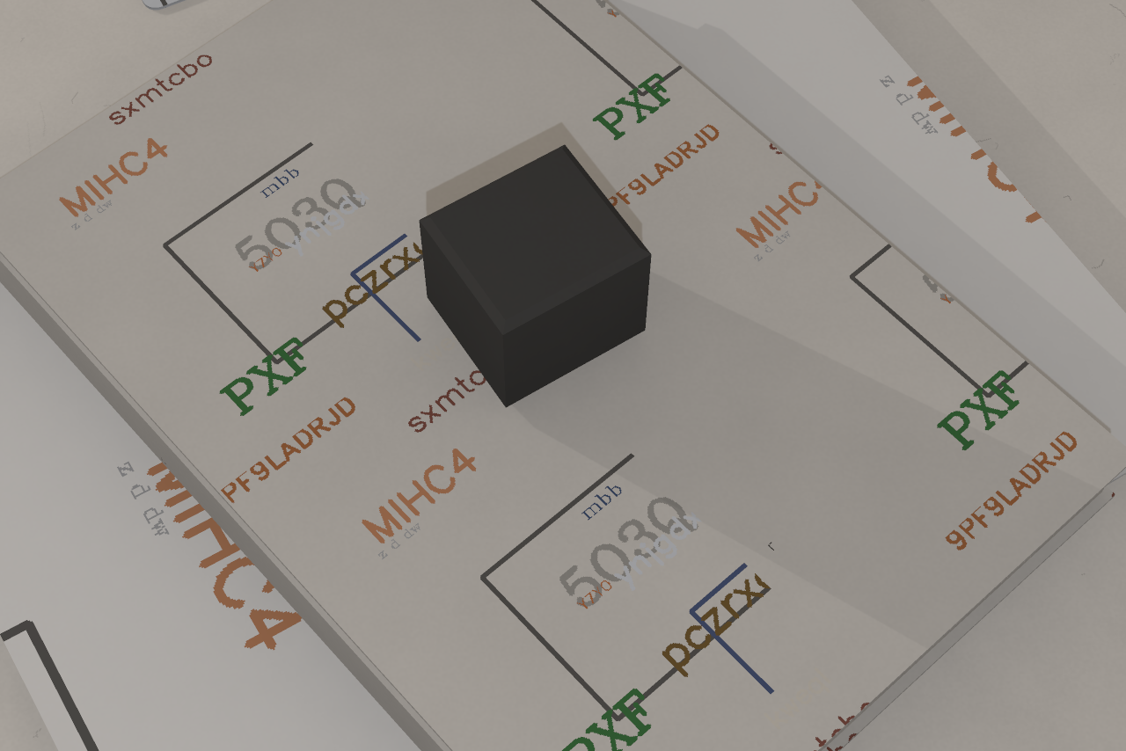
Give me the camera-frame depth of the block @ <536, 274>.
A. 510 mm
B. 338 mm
B.
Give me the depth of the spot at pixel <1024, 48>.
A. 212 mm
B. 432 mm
B.
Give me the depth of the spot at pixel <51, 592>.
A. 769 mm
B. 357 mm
B.
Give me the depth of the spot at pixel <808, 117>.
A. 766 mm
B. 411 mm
B.
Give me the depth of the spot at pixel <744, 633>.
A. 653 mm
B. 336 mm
B.
